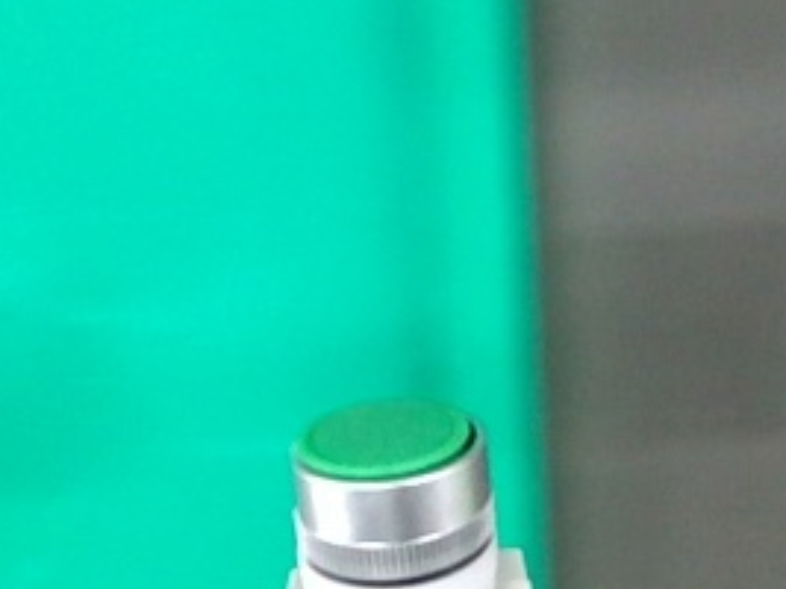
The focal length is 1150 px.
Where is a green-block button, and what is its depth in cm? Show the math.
Location: (378, 440)
Endpoints: (301, 440), (472, 440)
Span in pixels = 472 - 301 = 171 px
Actual span ~ 2.4 cm
Distance from the camera = focal length * actual span / span in pixels = 1150 * 2.4 / 171 = 16.1 cm
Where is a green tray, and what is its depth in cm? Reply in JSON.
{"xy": [33, 110], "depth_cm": 31.1}
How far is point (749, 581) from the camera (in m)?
0.380
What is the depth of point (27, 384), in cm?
35.0
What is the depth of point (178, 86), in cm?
30.7
